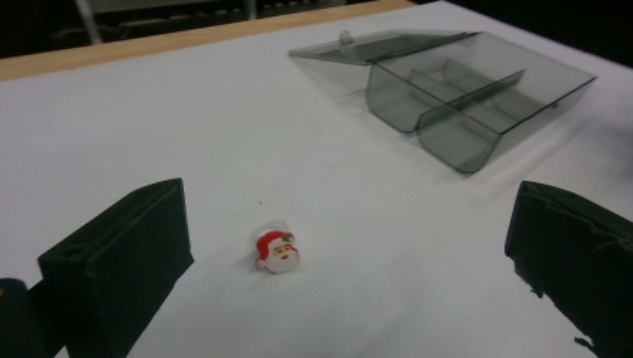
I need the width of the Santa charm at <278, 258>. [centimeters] ~1.9 centimeters
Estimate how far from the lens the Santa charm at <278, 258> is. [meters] ~0.172 meters
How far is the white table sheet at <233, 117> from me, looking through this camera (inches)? ~11.0 inches
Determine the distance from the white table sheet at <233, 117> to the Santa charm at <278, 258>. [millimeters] ~152 millimeters
